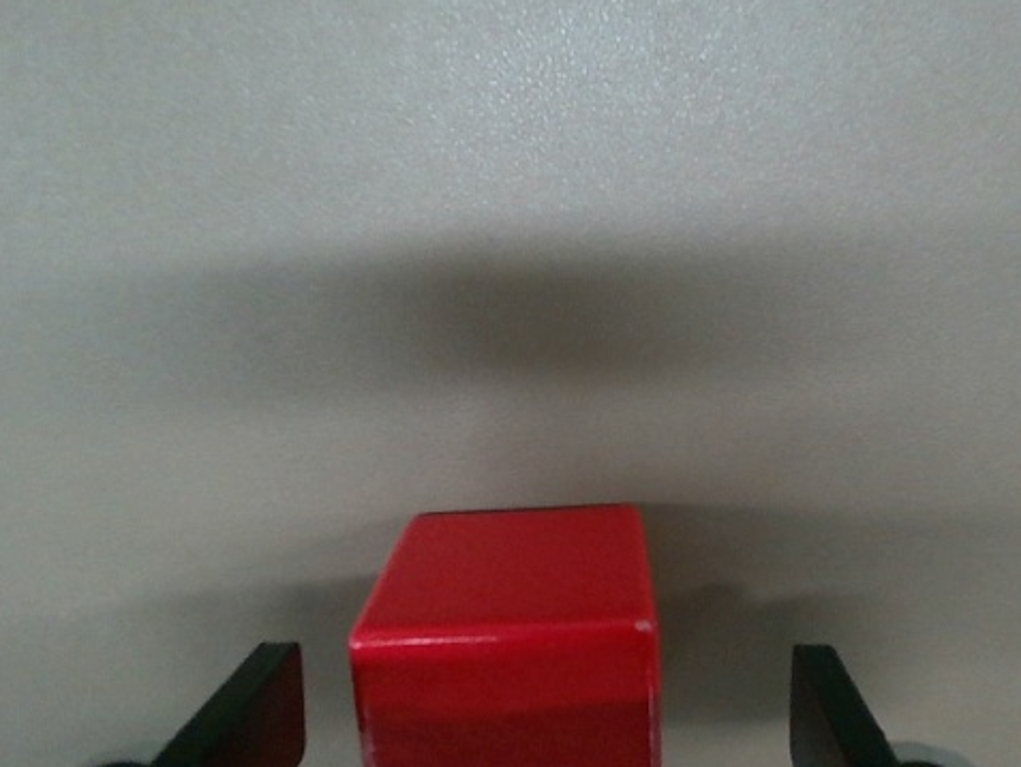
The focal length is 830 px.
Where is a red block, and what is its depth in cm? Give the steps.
Pixel: (506, 673)
Edges: (356, 684), (658, 679)
Span in pixels = sqrt((658 - 356)**2 + (684 - 679)**2) = 302 px
True span ~ 4.8 cm
Distance from the camera = focal length * true span / span in pixels = 830 * 4.8 / 302 = 13.2 cm
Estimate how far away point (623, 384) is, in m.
0.171
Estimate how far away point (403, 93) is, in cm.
15.9
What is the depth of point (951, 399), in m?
0.173
